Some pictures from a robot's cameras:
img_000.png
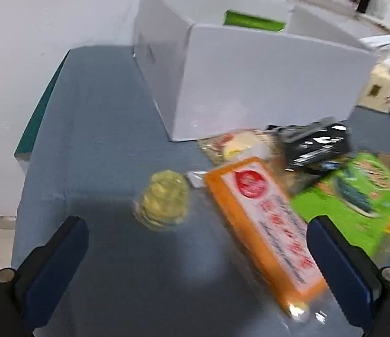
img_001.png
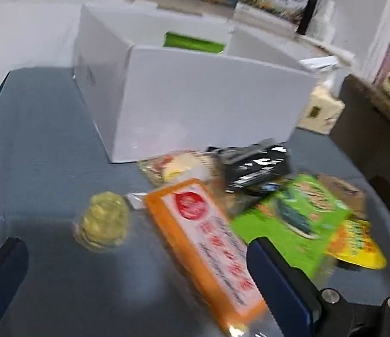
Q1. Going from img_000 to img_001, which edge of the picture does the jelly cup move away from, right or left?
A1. Right.

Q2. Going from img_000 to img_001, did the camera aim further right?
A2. Yes.

